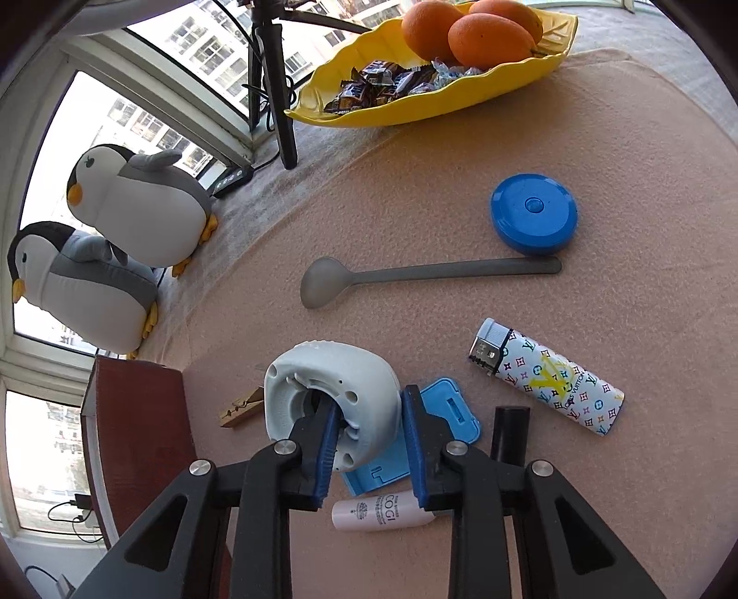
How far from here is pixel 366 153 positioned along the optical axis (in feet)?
0.67

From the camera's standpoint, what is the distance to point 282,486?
0.207ft

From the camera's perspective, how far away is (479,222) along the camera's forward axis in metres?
0.15

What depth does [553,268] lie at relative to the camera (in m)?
0.12

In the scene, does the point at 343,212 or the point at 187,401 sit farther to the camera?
the point at 187,401

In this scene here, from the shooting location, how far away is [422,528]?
0.395 feet

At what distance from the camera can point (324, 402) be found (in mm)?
102

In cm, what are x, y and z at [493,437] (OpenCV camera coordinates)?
(5.6, 5.3, 11.2)

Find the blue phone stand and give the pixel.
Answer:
[444,410]

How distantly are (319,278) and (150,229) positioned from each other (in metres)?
0.23

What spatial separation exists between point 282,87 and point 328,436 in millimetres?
280

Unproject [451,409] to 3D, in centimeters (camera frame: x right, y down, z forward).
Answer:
(3.9, 4.3, 12.9)

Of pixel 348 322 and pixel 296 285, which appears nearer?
pixel 348 322

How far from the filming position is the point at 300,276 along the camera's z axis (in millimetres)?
201

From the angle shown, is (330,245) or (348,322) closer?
(348,322)

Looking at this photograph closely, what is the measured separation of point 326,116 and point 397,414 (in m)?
0.22

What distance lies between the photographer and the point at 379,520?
0.373 feet

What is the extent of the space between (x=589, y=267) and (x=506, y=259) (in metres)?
0.05
